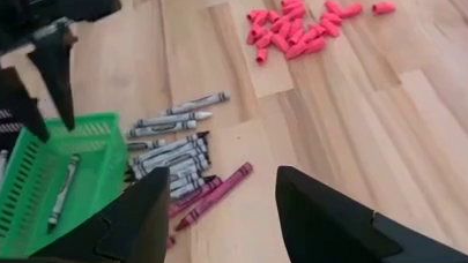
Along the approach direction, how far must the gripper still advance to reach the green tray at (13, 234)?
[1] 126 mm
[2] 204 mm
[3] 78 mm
2
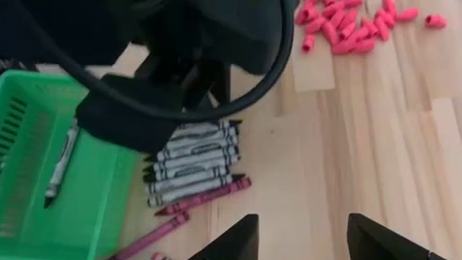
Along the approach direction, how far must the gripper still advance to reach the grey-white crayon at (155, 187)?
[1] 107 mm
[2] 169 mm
2
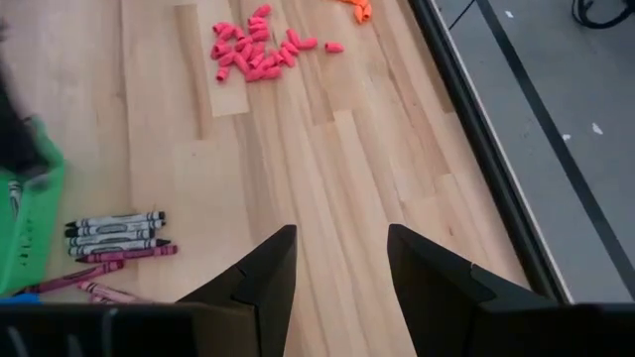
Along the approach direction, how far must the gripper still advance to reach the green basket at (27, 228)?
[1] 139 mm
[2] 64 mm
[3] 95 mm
1
